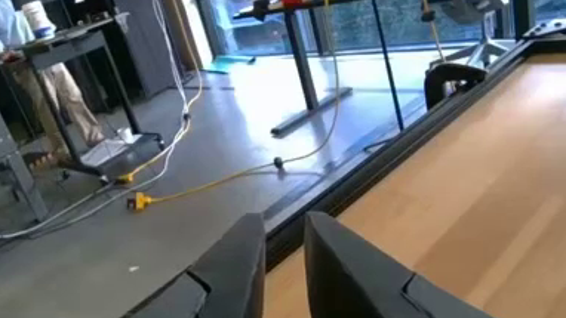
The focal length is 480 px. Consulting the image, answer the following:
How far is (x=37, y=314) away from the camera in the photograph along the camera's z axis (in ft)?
6.224

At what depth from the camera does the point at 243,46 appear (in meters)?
4.693

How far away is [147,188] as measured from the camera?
2845mm

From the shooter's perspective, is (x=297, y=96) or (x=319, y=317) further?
(x=297, y=96)

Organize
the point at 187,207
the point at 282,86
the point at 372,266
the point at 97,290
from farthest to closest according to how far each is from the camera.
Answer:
the point at 282,86
the point at 187,207
the point at 97,290
the point at 372,266

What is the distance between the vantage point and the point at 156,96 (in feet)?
14.892

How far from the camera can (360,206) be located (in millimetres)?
474

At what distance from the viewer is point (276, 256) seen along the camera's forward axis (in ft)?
1.375

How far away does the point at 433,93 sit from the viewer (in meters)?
0.714

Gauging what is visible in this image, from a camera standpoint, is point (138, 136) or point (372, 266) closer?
point (372, 266)

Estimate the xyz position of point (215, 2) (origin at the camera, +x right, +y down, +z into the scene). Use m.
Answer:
(-0.663, -1.528, 4.610)

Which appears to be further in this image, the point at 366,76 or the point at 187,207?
the point at 366,76

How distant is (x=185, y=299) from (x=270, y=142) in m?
2.980

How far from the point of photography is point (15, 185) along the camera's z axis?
2691 mm

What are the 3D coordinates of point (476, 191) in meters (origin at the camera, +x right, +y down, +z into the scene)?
(0.173, 0.030, 0.456)

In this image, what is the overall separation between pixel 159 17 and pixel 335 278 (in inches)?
176.28

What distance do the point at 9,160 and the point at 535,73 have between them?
2.742m

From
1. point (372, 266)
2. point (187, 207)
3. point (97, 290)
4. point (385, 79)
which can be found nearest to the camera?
point (372, 266)

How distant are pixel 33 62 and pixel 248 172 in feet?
4.450

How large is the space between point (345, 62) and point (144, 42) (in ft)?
5.932

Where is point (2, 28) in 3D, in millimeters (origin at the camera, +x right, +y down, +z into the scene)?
(-1730, -806, 2759)

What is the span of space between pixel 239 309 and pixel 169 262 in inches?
82.52

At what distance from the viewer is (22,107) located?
3468mm
